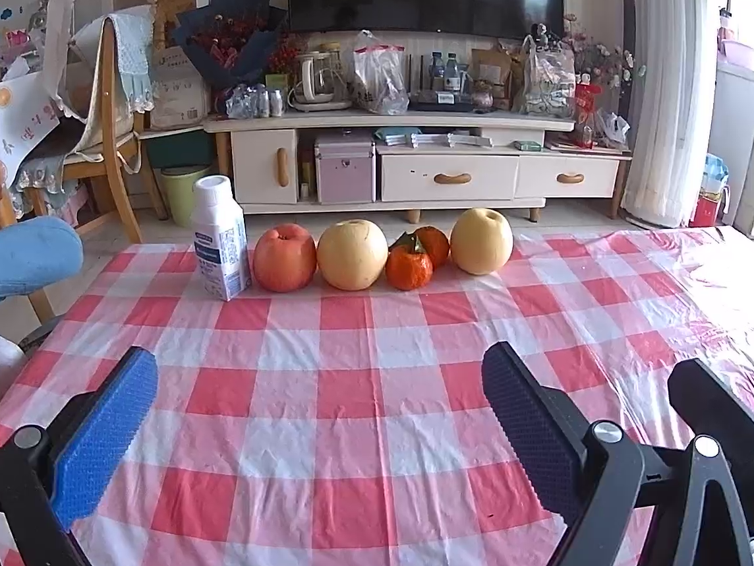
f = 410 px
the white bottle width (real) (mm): 57
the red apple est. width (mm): 75
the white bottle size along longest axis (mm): 140
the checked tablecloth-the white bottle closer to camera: checked tablecloth
